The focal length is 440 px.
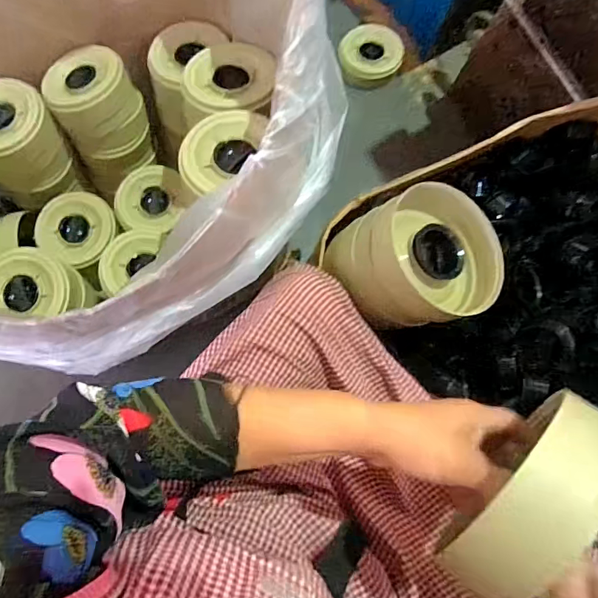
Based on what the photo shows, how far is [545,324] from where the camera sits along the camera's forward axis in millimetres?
681

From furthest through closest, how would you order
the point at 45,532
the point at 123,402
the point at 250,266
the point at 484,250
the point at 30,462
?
the point at 484,250 → the point at 250,266 → the point at 123,402 → the point at 30,462 → the point at 45,532

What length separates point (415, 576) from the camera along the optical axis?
48.0cm

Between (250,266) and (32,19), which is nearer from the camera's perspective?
(250,266)

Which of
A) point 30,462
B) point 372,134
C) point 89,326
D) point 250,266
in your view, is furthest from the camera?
point 372,134

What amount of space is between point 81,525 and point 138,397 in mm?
105

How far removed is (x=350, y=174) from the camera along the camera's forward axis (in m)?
1.05

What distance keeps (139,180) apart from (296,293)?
0.51m

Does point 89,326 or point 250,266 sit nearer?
point 89,326

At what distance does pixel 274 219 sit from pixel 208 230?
0.12 meters

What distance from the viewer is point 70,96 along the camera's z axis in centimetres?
75.6

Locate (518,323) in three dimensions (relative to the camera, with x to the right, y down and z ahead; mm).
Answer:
(297, 35, 685)

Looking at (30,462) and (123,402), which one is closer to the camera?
(30,462)

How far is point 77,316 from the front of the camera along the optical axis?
0.38 metres

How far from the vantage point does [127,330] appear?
0.43 meters

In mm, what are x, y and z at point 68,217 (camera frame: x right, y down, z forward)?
(-467, -162, 825)

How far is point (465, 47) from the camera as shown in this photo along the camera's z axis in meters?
1.17

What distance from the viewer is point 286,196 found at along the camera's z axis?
517 millimetres

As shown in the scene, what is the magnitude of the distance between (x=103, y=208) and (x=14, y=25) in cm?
35.4

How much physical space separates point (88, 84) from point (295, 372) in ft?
2.19

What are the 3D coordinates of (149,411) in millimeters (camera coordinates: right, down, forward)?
(-110, 82, 307)

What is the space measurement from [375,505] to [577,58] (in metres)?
0.84

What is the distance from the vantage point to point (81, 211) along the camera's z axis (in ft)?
2.74
